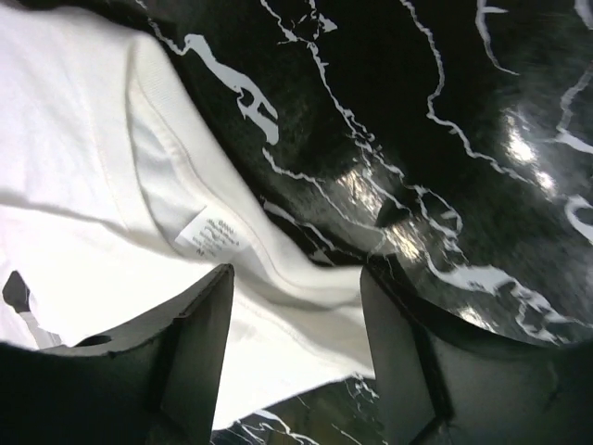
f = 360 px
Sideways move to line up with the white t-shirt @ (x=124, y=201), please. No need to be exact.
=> 4 in left
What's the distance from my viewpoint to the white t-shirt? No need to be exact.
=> 8 in
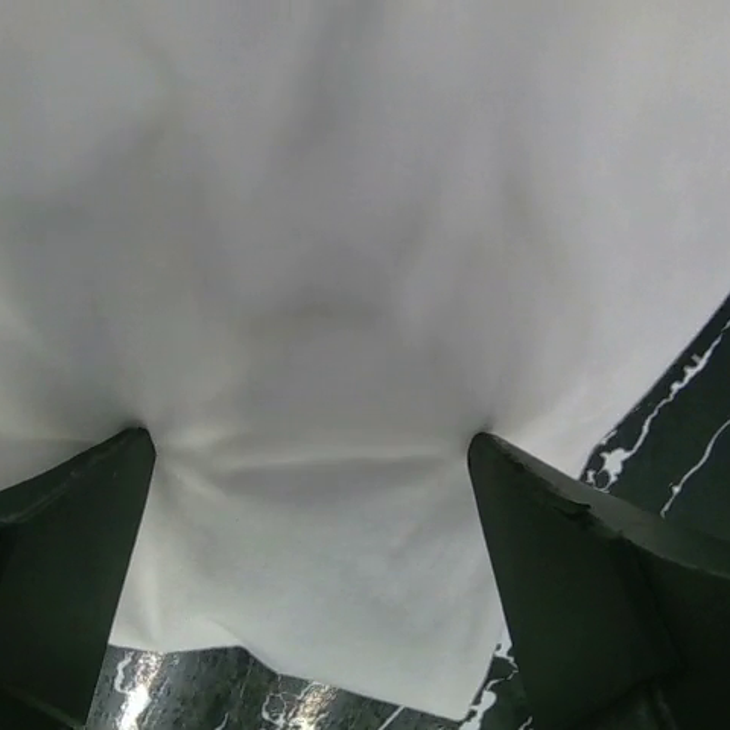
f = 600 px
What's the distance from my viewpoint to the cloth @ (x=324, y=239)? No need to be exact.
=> 5 in
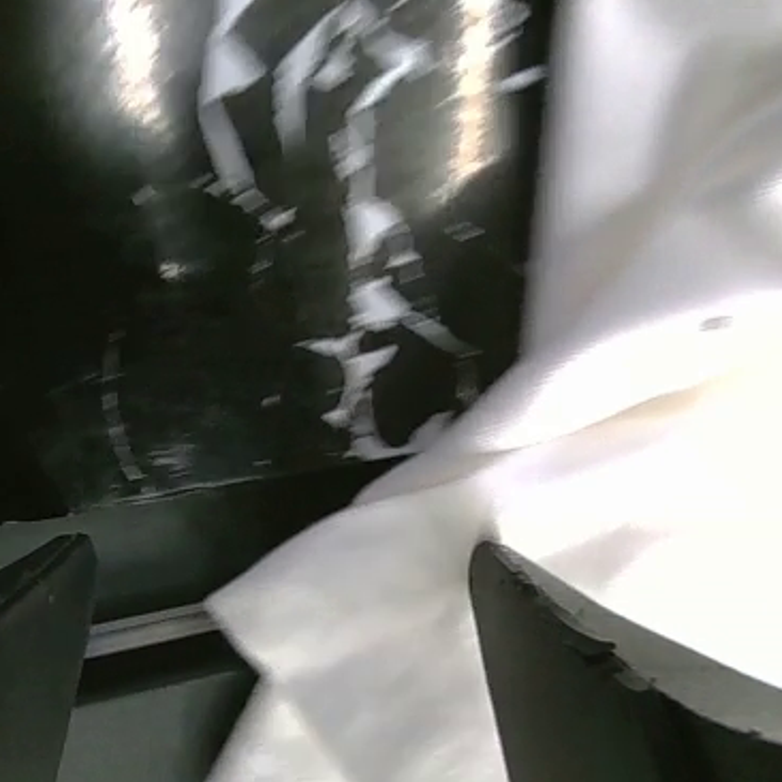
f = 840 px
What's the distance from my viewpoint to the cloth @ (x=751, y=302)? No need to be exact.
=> 5 in
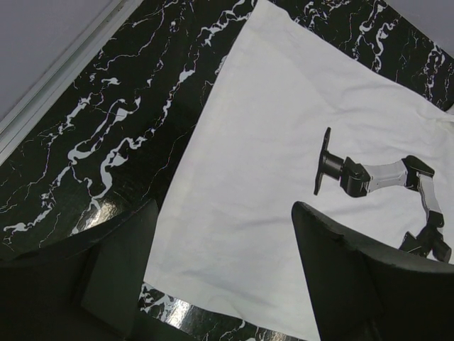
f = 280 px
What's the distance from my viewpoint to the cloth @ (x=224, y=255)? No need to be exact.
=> 15 in
